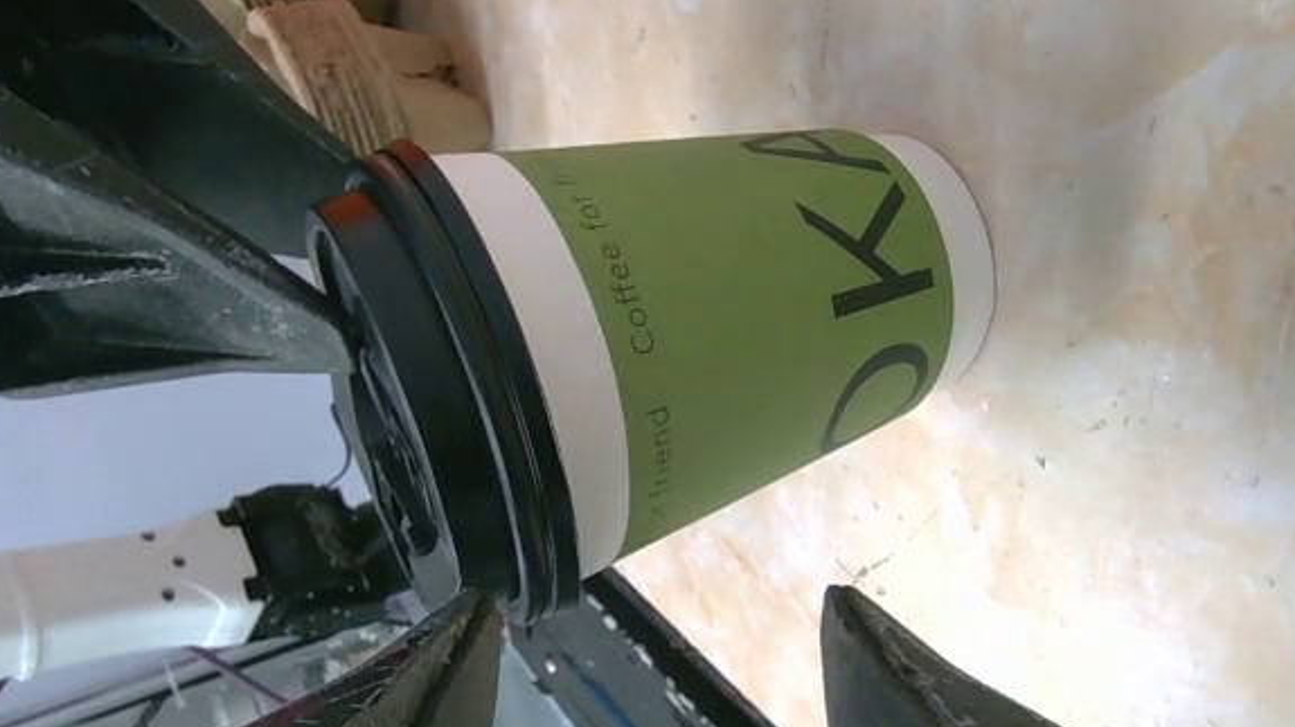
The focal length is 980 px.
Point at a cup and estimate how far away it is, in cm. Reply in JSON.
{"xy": [654, 313], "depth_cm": 15.5}
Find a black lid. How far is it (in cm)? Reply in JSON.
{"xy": [442, 399], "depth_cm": 14.1}
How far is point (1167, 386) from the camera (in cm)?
17.7
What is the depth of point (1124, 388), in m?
0.185
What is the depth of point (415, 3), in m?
0.442
